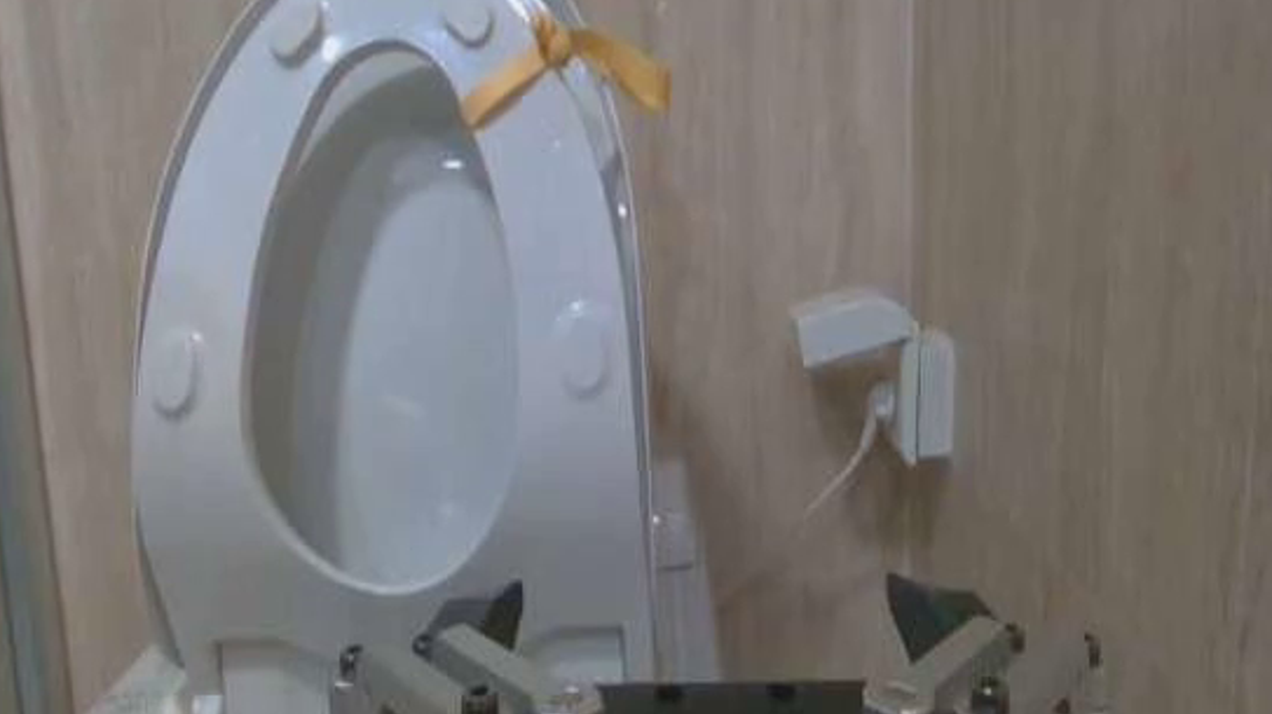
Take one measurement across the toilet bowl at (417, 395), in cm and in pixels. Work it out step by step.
Actual size ≈ 36.7 cm
Opposite edges: (134, 450), (643, 352)
Size in pixels = √((643 − 134)² + (450 − 352)²) = 518 px
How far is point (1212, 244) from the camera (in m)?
0.388
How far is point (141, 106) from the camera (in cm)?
87.9
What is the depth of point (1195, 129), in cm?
40.1
